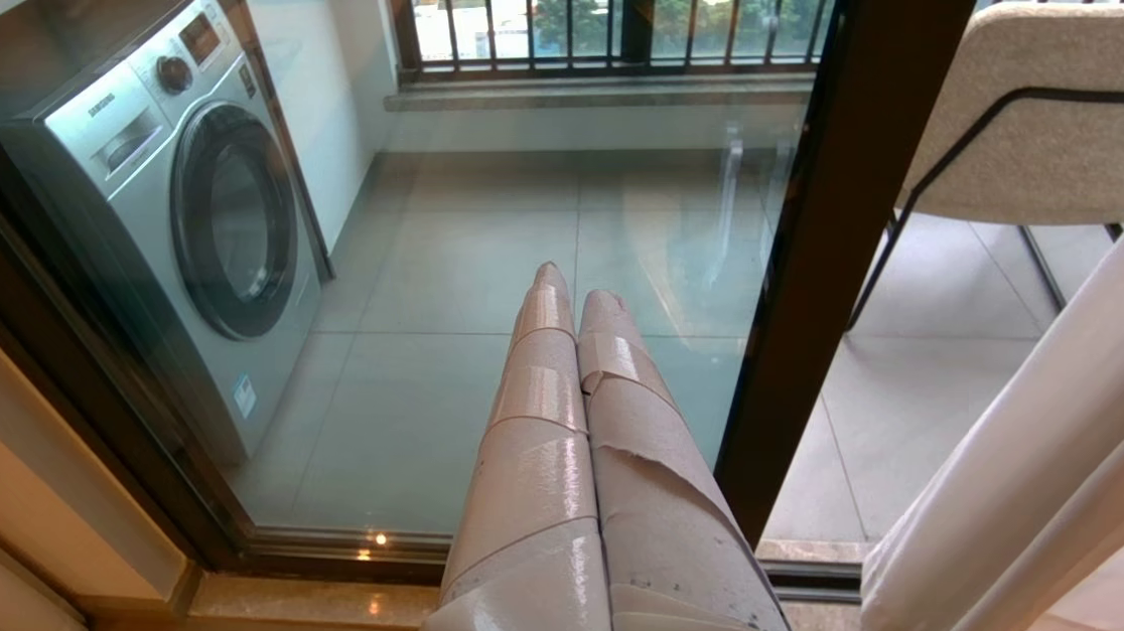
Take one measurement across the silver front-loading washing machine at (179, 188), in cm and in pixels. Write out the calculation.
Actual size ≈ 41.5 cm
Edge pixels: (103, 61), (290, 373)
Apparent size = sqrt((290 - 103)^2 + (373 - 61)^2) = 364 px
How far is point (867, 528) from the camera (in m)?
1.319
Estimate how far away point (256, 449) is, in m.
1.052
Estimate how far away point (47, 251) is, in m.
0.719
